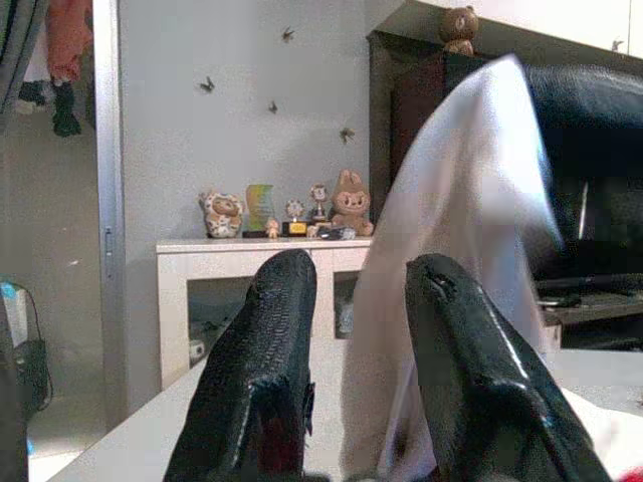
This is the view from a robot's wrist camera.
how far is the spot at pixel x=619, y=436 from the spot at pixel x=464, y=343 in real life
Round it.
18 inches
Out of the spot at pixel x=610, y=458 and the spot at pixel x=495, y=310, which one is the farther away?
the spot at pixel x=610, y=458
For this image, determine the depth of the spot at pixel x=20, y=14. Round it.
39 inches
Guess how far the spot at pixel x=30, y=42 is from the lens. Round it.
40 inches
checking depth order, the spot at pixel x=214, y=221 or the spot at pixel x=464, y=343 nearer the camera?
the spot at pixel x=464, y=343
